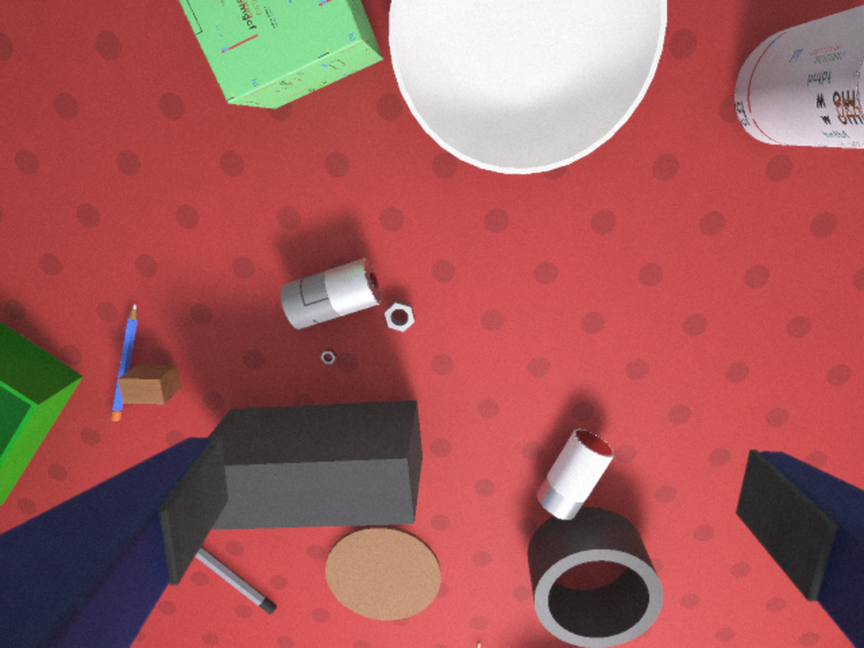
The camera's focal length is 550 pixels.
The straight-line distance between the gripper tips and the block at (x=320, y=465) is 272 mm.
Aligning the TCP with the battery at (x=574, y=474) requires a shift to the right.
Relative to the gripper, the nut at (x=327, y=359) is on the left.
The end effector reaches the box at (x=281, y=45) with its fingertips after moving 87 mm left, 107 mm up and 215 mm forward.
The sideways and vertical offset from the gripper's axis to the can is 170 mm right and 88 mm up.
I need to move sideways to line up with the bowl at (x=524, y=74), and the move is 45 mm right.
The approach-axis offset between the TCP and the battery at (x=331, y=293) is 265 mm.
